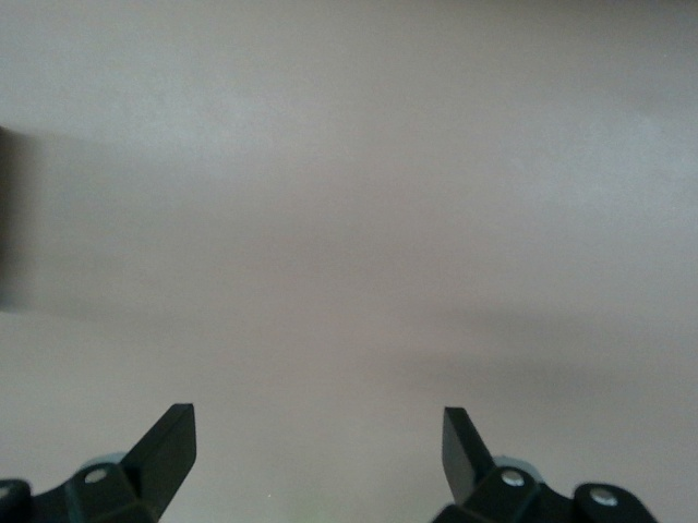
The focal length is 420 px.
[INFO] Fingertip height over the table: 416 millimeters
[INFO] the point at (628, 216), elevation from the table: 0 millimeters
